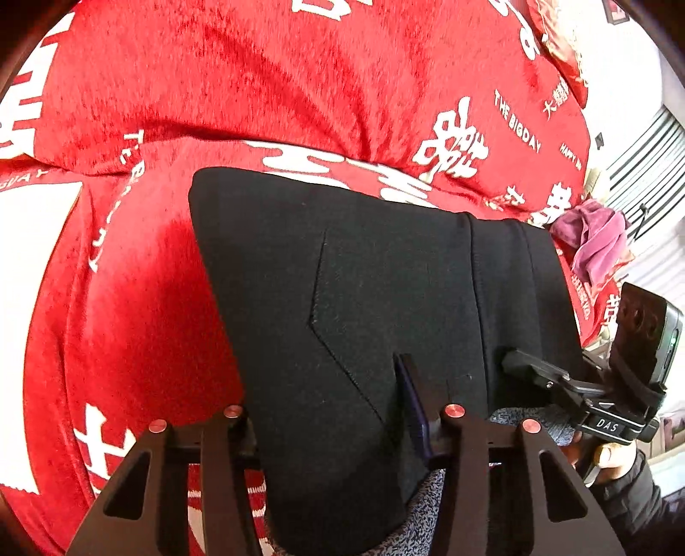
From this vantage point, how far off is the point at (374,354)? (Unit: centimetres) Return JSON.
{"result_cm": 12.1}
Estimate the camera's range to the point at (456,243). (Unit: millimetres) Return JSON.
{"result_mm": 178}
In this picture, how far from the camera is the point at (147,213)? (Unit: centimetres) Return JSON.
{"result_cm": 21.8}
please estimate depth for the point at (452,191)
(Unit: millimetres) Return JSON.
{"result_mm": 541}
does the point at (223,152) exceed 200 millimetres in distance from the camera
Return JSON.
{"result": true}
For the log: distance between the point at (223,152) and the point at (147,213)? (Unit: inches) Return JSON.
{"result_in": 5.5}
